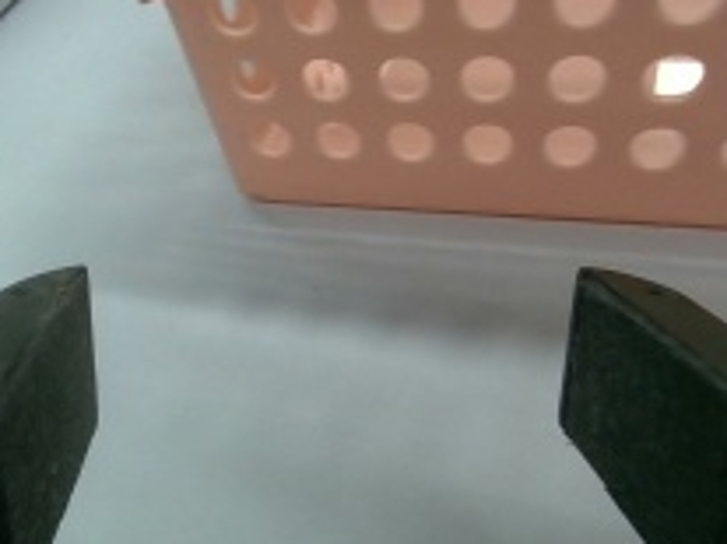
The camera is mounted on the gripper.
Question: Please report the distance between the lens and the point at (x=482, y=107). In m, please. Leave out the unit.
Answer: 0.144

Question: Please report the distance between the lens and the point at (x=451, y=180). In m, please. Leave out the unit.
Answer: 0.161

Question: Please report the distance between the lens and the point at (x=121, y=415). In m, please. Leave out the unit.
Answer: 0.146

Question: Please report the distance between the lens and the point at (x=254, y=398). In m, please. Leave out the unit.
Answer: 0.145

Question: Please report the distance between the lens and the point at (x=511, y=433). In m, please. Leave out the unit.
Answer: 0.135

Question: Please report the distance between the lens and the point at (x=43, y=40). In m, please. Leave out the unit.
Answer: 0.247

